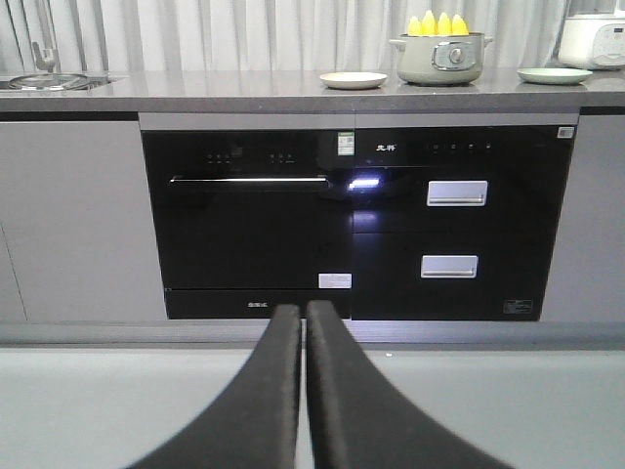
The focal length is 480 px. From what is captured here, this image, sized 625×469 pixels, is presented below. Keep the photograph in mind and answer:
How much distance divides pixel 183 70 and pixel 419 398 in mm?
1405

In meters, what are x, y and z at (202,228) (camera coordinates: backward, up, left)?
(-1.417, -0.039, 0.286)

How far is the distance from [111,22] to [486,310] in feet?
5.439

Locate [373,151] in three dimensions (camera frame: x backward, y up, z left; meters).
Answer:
(-1.323, 0.173, -0.200)

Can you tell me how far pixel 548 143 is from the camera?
1.300 meters

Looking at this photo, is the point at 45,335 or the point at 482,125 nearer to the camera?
the point at 482,125

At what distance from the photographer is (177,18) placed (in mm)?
1810

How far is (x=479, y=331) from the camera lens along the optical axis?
153.9 centimetres

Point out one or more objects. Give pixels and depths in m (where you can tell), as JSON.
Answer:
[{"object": "pale green plate", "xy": [553, 75]}, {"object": "cream plate", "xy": [354, 79]}, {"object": "grey-green pot", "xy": [440, 59], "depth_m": 1.305}, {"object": "sink", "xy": [44, 79], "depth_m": 1.561}]

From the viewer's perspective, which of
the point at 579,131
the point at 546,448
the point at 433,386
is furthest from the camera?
the point at 433,386

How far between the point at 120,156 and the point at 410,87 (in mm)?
826

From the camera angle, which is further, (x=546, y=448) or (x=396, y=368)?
(x=396, y=368)

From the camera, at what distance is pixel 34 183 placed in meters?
1.369

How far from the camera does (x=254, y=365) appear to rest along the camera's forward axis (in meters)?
0.089

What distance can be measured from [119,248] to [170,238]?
0.518ft

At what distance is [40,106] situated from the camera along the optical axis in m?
1.296

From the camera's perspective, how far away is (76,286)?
1503 millimetres

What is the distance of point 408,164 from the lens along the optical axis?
4.377 feet
